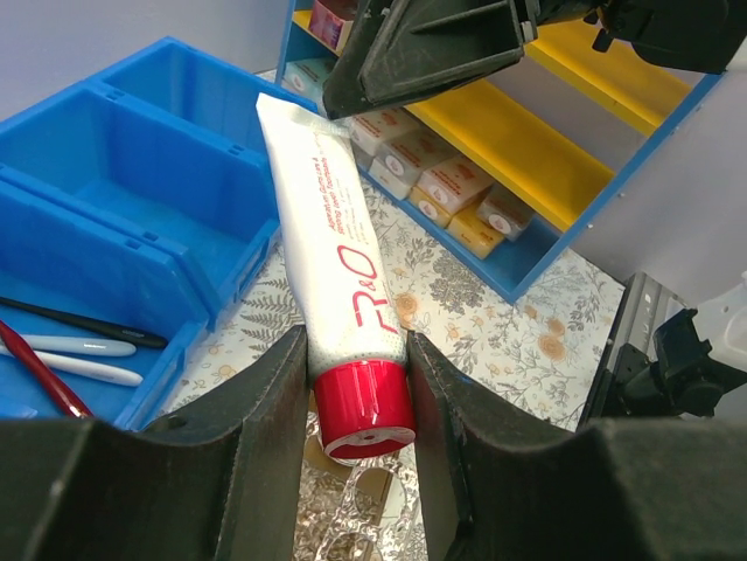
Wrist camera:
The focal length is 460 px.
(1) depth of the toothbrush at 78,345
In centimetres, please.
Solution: I'd say 38.9 centimetres.
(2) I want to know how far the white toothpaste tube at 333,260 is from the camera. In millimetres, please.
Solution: Around 144 millimetres.
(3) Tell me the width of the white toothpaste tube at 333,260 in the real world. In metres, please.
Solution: Around 0.031 metres, I'd say.
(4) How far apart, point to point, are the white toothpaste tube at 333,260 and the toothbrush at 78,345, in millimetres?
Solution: roughly 344 millimetres
